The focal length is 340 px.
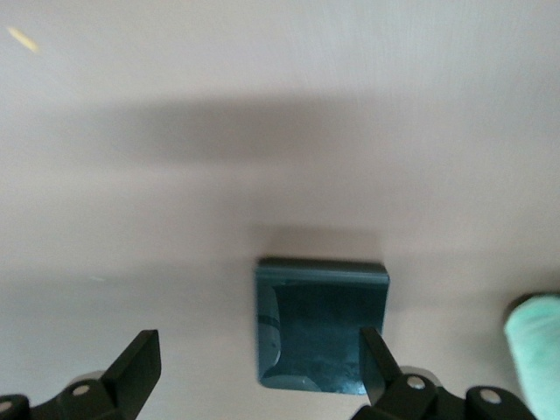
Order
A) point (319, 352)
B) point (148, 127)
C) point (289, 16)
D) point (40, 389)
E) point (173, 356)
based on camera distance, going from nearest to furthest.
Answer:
1. point (289, 16)
2. point (148, 127)
3. point (319, 352)
4. point (173, 356)
5. point (40, 389)

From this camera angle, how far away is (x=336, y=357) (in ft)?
0.668

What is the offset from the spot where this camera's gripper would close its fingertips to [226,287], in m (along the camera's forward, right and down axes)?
(0.043, -0.023, -0.013)

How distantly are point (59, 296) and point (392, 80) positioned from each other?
0.238 m

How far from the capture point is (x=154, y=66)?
0.165 meters

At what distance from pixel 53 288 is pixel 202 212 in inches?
4.65

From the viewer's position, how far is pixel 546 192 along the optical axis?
170 mm

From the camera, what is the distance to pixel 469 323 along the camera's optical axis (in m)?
0.200

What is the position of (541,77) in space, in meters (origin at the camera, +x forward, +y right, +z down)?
(0.152, 0.117, -0.061)

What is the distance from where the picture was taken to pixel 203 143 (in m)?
0.176

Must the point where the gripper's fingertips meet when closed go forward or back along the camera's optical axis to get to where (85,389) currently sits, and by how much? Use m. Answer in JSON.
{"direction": "back", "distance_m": 0.061}

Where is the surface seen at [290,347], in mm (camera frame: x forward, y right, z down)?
(204, 5, 83)

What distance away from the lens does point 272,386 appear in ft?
0.708

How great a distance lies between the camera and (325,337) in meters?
0.199

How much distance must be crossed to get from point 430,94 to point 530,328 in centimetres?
13.2

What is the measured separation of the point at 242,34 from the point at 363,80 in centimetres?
6.0

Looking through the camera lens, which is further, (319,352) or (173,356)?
(173,356)

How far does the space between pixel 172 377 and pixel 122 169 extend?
0.149 meters

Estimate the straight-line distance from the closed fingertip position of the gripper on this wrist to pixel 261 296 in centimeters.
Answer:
3.2

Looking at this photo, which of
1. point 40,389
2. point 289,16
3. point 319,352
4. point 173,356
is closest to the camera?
point 289,16

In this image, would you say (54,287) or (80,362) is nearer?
(54,287)

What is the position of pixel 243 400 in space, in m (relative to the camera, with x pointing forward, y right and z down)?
(0.238, -0.027, 0.134)

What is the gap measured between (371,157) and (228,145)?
0.073 metres

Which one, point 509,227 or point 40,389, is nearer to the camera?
point 509,227

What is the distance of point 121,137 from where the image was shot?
179 millimetres

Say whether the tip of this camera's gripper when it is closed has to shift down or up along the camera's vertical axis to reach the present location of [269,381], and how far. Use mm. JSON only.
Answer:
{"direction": "down", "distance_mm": 48}

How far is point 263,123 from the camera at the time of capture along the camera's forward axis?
17.0 cm
